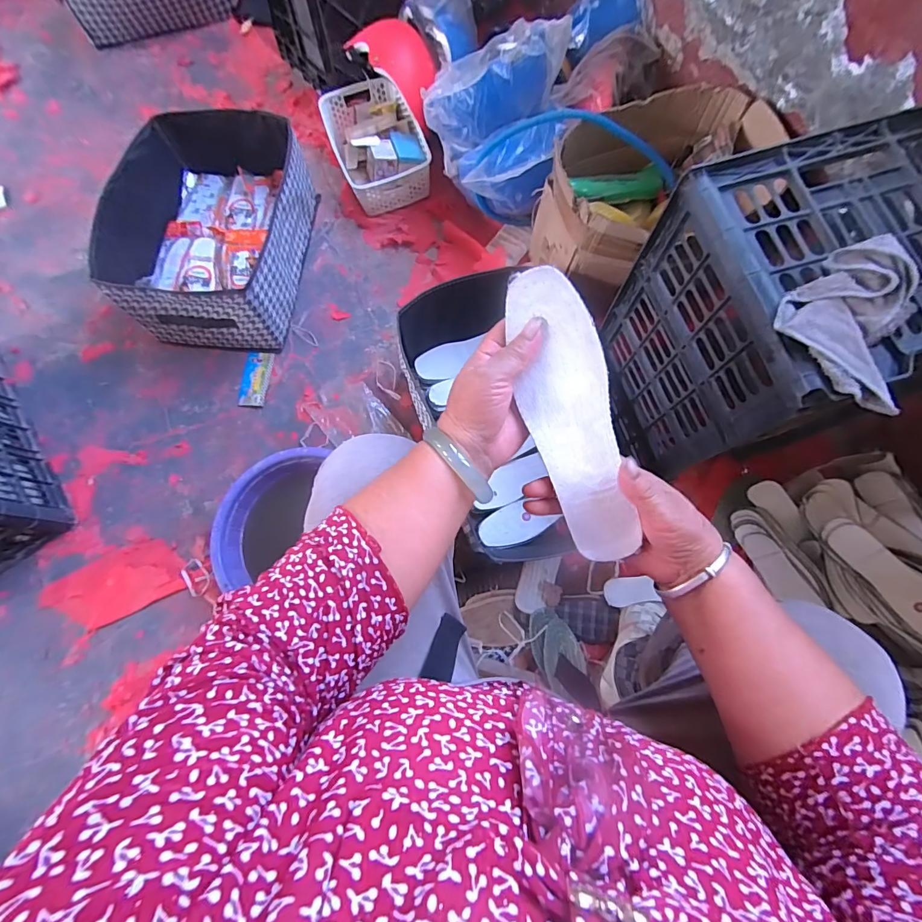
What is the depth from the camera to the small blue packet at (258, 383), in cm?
90.6
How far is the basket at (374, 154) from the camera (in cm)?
102.4
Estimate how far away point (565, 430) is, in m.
0.330
